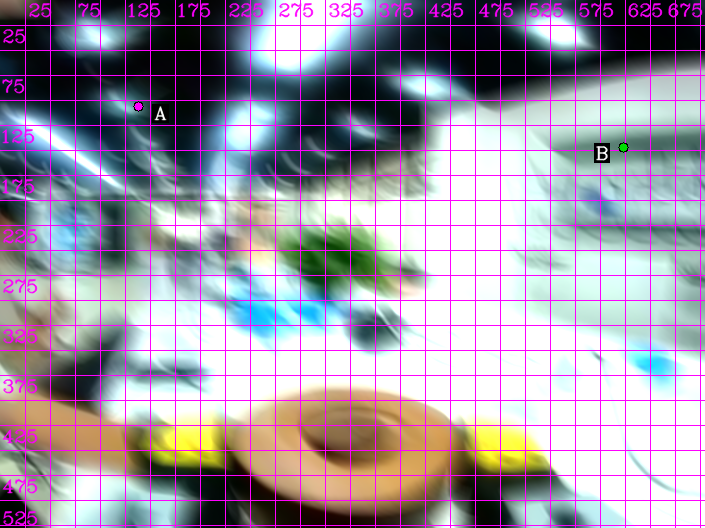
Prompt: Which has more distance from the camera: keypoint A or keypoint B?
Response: Keypoint A

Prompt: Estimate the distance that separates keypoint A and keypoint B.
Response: Around 503.6 cm

